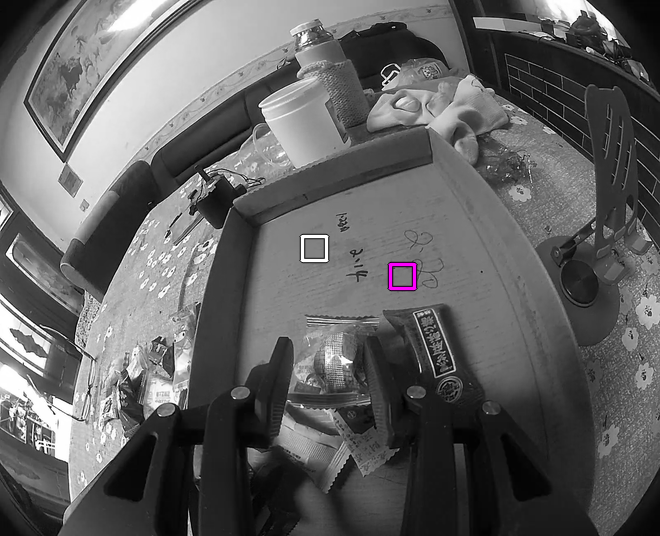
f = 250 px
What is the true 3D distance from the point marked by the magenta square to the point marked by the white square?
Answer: Somewhere around 3.1 inches.
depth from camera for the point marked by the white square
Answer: I'd say 8.2 inches.
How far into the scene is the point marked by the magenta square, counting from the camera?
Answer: Depth: 6.3 inches.
